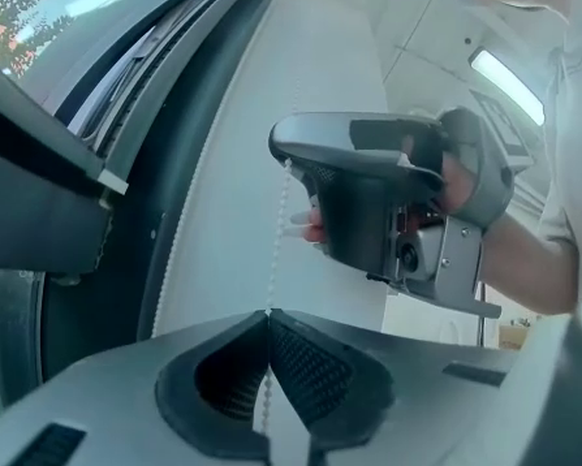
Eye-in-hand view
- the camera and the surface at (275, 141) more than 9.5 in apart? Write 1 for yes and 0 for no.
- 0
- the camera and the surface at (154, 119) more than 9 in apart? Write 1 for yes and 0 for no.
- 0
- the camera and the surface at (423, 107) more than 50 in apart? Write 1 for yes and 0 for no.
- 1
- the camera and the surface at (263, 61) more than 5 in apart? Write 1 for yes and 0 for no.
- 1
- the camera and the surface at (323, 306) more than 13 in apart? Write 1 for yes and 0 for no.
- 0
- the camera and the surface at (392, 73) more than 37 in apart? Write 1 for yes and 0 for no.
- 1
